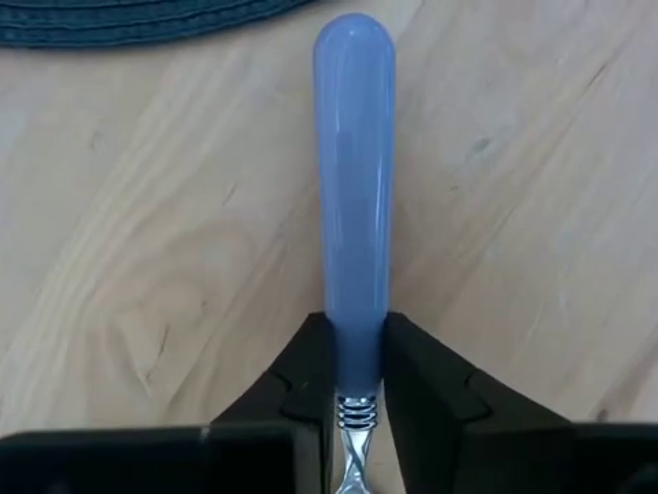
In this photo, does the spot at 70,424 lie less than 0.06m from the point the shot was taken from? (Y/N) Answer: N.
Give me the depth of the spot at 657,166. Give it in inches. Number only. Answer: 4.5
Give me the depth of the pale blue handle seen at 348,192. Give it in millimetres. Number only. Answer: 89
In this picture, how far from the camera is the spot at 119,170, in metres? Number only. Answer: 0.116
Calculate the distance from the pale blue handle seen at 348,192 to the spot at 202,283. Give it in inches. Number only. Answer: 2.1
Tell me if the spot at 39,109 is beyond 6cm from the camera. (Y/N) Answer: Y.
